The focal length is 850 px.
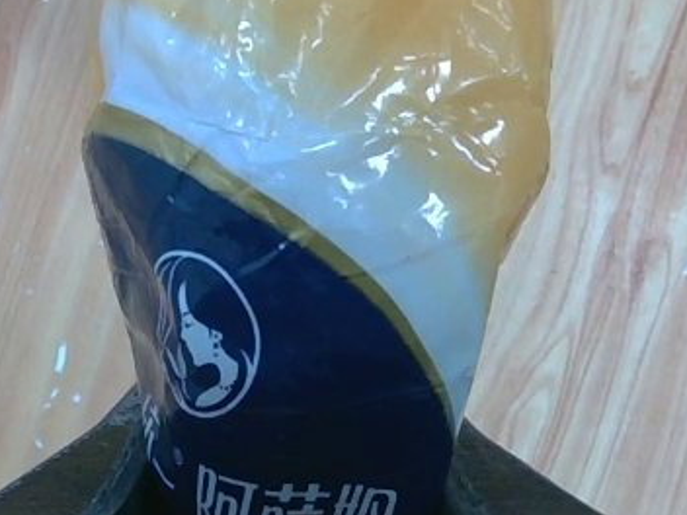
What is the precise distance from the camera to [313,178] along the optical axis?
7.8cm

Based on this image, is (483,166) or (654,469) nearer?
(483,166)

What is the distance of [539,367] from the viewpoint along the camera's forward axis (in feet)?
0.773

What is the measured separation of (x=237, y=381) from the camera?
0.083 metres

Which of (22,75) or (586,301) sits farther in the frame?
(22,75)

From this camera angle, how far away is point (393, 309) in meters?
0.081

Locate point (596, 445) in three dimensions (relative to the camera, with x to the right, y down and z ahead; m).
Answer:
(0.068, 0.051, 0.231)

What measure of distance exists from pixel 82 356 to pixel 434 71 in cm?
19.9

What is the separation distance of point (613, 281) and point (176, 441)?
175 millimetres

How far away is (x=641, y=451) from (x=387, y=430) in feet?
0.544

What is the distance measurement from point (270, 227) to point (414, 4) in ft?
0.080

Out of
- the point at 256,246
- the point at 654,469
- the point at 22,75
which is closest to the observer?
the point at 256,246

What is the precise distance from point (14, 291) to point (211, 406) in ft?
0.636

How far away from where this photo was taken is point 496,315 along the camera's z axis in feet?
0.784

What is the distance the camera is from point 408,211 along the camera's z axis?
0.080 meters

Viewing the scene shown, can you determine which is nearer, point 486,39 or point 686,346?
point 486,39

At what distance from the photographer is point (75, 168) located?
26.0cm

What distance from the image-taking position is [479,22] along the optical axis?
0.264 feet

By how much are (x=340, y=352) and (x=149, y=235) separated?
0.022 m

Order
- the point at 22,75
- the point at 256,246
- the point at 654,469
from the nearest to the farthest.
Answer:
the point at 256,246, the point at 654,469, the point at 22,75

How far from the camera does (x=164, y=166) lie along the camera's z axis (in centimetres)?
8.0

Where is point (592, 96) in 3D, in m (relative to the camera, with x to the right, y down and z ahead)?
(0.070, -0.046, 0.245)

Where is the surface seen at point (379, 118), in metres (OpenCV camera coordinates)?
(0.003, -0.013, 0.078)
